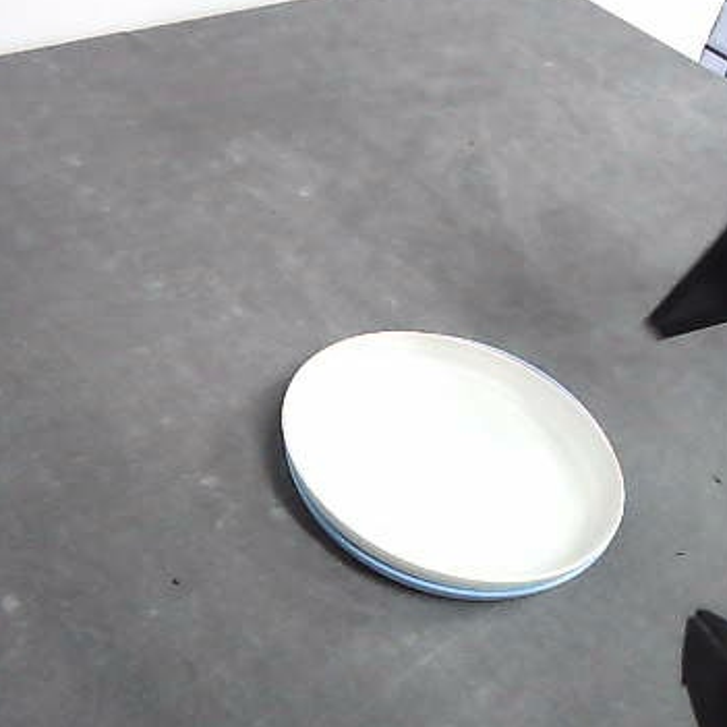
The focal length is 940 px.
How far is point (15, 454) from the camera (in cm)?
52.2
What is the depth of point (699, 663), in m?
0.118
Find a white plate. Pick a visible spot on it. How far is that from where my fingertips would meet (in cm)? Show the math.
Where the fingertips would meet: pixel (348, 643), depth ~ 12.3 cm
White plate: pixel (446, 456), depth ~ 56.4 cm
Forward = object depth - fingertip depth = 56.4 - 12.3 = 44.1 cm
Right of the fingertips ~ 6.2 cm
Down from the fingertips ~ -0.6 cm
Distance = sqrt(forward**2 + right**2 + down**2) = sqrt(44.1**2 + 6.2**2 + (-0.6)**2) = 44.5 cm
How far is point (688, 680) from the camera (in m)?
0.122
